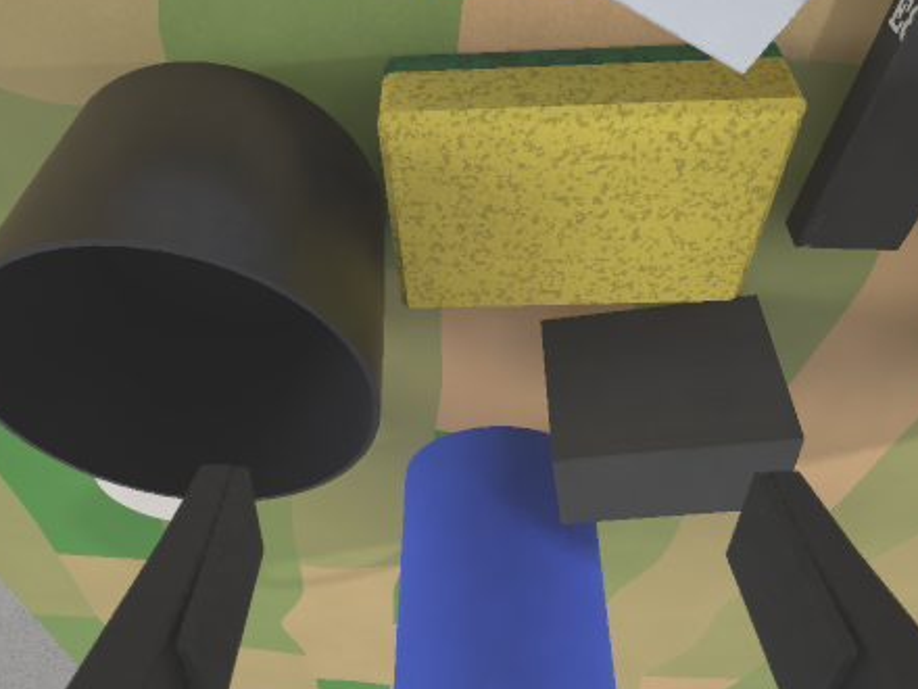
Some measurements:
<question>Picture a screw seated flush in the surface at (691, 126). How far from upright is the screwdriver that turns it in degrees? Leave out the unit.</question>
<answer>1</answer>
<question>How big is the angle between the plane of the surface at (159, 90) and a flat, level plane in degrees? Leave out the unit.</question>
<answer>87</answer>
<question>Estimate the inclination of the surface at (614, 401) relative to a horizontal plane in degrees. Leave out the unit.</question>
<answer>90</answer>
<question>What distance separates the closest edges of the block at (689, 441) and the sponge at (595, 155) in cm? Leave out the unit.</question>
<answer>2.4</answer>
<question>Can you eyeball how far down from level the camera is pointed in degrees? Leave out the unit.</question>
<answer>42</answer>
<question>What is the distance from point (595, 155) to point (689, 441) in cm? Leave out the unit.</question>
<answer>8.2</answer>
